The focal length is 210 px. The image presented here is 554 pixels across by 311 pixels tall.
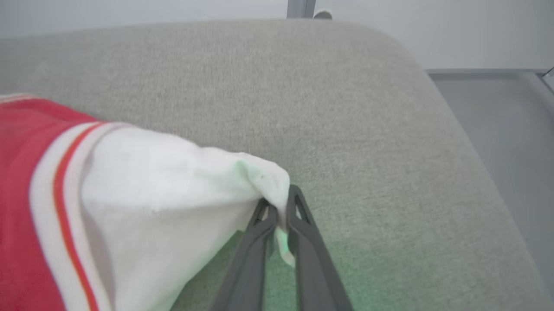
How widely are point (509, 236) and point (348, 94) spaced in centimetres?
15.3

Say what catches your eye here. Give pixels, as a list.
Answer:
- white sleeve (172, 182)

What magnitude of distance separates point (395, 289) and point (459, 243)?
56mm

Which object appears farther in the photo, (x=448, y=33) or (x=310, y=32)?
(x=448, y=33)

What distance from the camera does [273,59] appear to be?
0.633ft

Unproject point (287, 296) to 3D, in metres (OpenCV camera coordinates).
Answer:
(0.006, 0.074, 0.109)

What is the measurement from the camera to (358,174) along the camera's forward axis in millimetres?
146

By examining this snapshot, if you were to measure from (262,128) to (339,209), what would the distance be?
76 millimetres

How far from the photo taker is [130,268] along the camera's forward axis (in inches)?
3.84

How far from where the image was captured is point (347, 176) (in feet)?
0.473

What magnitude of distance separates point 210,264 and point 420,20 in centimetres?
61.4

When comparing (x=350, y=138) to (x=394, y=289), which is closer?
(x=394, y=289)

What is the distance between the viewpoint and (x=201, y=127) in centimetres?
15.2

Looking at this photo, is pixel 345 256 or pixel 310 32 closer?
pixel 345 256

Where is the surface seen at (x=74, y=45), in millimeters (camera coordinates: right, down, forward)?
(-186, -101, 188)

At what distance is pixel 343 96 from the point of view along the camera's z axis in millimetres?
179

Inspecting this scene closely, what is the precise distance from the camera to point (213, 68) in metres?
0.181

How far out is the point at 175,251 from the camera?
4.05 inches
